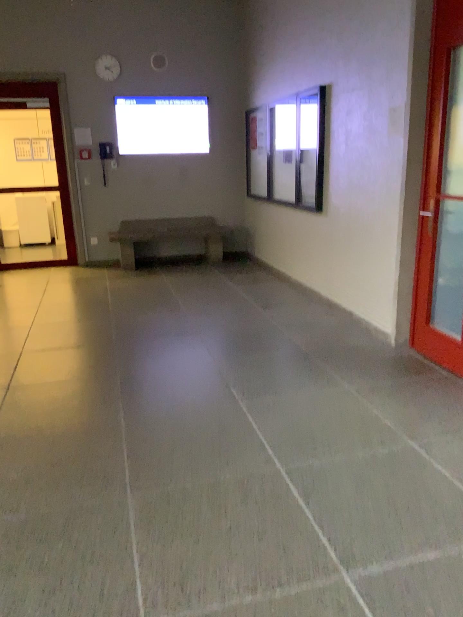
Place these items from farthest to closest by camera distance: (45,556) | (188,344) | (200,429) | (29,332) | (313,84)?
(313,84) > (29,332) > (188,344) > (200,429) > (45,556)

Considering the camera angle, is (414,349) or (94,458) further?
(414,349)

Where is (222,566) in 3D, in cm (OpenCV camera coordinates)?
(-3, 93, 180)

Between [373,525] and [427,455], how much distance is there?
1.90ft

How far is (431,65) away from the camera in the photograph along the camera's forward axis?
3.16m

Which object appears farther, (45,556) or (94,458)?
(94,458)

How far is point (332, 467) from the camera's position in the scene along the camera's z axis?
7.68 feet

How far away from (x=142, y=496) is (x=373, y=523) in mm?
955

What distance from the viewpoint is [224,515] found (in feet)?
6.75

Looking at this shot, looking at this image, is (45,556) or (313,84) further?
(313,84)

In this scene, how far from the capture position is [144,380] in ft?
10.9

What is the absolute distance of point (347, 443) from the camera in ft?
8.31

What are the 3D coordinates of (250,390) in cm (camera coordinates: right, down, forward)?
(13, 55, 315)

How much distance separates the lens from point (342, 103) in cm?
430

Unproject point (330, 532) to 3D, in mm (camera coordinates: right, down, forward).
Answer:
(380, 879, 1944)

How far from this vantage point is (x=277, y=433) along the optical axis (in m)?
2.64

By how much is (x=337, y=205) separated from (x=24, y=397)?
3.02m

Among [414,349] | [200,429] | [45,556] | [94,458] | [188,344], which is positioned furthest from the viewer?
[188,344]

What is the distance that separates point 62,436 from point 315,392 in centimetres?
147

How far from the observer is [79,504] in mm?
2154

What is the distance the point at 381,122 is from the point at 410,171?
530 mm

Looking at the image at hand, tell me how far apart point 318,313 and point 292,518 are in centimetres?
278

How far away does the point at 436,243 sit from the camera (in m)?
3.42
